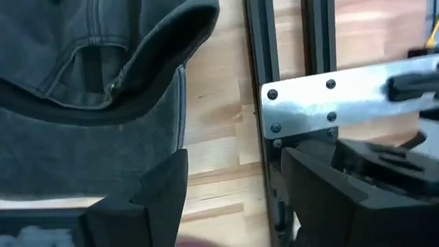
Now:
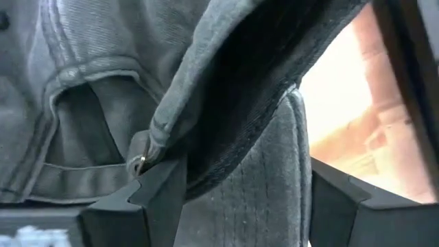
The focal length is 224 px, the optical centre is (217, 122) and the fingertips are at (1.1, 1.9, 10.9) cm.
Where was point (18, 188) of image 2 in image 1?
[43, 91]
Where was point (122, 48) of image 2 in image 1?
[125, 33]
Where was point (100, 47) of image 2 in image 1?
[114, 29]
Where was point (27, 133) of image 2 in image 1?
[52, 62]
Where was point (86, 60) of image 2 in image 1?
[106, 35]
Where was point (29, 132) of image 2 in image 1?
[53, 62]
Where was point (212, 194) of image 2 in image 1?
[143, 118]
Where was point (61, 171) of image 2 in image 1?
[65, 89]
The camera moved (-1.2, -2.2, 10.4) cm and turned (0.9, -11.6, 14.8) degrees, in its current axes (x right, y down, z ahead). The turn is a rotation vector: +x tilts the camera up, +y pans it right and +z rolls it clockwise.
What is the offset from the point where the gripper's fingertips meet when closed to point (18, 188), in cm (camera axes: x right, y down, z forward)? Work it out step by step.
Match in image 1: (43, 91)
Lens distortion: small
Corrected for the turn = (43, 91) rotated by (-0.9, 11.6, -14.8) degrees = (105, 133)
Disparity in x = 105 - 18 = 87 px
Pixels from centre = 105 - 217 = -112 px
Depth = (focal length * move right - pixels from centre * move ahead) / disparity = (224 * (-1.2) - (-112) * 10.4) / 87 = (-268.8 - (-1164.8)) / 87 = 896 / 87 = 10.3 cm
Right of the camera = (x - centre x) * depth / focal length = (18 - 217) * 10.3 / 224 = -9.2 cm
Down from the camera = (y - centre y) * depth / focal length = (188 - 122) * 10.3 / 224 = 3.0 cm
From the fingertips = (right, down, depth) - fingertips = (-9.2, 3.0, 10.3) - (1.1, 1.9, 10.9) = (-10.3, 1.1, -0.6) cm
Would the fingertips close on that exact spot? no
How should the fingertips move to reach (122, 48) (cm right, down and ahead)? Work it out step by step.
Match in image 1: (125, 33)
Lens distortion: small
Corrected for the turn = (125, 33) rotated by (-0.9, 11.6, -14.8) degrees = (157, 62)
Disparity in x = 157 - 122 = 35 px
Pixels from centre = 157 - 217 = -60 px
Depth = (focal length * move right - pixels from centre * move ahead) / disparity = (224 * (-1.2) - (-60) * 10.4) / 35 = (-268.8 - (-624)) / 35 = 355.2 / 35 = 10.1 cm
Right of the camera = (x - centre x) * depth / focal length = (122 - 217) * 10.1 / 224 = -4.3 cm
Down from the camera = (y - centre y) * depth / focal length = (48 - 122) * 10.1 / 224 = -3.3 cm
From the fingertips = (right, down, depth) - fingertips = (-4.3, -3.3, 10.1) - (1.1, 1.9, 10.9) = (-5.4, -5.2, -0.8) cm
Would the fingertips close on that exact spot? no
